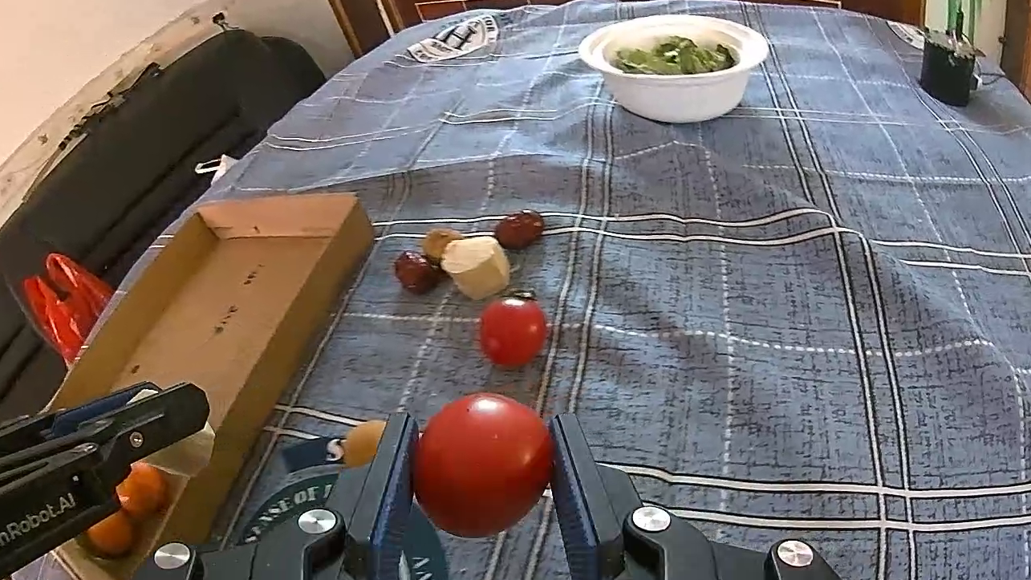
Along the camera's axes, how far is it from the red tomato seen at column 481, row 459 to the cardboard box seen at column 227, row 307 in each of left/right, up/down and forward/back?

Left 19.3cm; up 2.8cm; forward 24.2cm

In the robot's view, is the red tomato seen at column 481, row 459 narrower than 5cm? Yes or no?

Yes

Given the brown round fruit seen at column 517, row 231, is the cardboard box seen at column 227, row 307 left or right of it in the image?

Left

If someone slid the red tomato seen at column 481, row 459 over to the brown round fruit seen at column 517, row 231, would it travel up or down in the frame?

Up

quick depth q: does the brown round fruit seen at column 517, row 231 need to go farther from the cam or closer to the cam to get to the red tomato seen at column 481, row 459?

Closer

